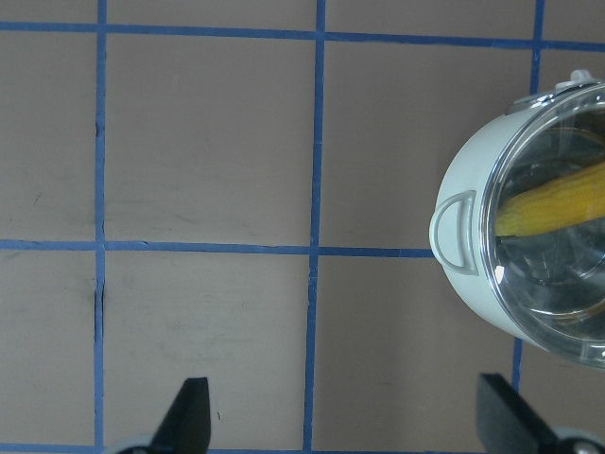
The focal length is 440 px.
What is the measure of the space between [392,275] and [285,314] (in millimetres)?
131

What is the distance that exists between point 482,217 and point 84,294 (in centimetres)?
42.7

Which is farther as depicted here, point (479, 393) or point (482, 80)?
point (482, 80)

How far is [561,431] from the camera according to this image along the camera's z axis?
0.512 metres

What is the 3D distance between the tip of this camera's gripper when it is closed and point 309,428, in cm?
38.9

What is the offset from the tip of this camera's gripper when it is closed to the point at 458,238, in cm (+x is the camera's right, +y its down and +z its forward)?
(12.3, -4.7, 23.0)

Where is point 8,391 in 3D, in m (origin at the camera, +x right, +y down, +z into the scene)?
(-0.342, 0.189, 0.499)

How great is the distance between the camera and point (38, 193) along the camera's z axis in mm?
487

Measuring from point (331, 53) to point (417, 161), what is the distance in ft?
0.503

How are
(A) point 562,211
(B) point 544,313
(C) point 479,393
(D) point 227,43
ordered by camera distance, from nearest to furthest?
(C) point 479,393 → (A) point 562,211 → (B) point 544,313 → (D) point 227,43

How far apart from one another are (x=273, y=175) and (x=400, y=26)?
217 millimetres

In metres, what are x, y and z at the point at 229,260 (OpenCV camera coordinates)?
(-0.088, 0.039, 0.494)

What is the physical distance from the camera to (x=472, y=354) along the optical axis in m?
0.505

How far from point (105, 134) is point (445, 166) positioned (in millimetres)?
382

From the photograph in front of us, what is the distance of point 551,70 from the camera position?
489 millimetres

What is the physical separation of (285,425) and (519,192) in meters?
0.362

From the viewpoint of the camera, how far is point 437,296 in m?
0.501

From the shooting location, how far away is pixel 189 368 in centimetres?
50.1

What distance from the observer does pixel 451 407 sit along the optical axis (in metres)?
0.509

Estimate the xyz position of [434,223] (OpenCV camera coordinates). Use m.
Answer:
(0.109, -0.002, 0.374)

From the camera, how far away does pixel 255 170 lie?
0.490m

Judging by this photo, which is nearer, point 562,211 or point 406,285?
point 562,211

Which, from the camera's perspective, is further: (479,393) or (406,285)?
(406,285)

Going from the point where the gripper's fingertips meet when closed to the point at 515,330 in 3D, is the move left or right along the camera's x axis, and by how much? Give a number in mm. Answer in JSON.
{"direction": "right", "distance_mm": 173}

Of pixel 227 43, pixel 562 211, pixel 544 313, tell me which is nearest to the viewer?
pixel 562 211

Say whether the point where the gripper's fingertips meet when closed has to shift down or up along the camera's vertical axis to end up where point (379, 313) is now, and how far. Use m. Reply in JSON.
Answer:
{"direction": "down", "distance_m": 0.042}

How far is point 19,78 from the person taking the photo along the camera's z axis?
0.479 m
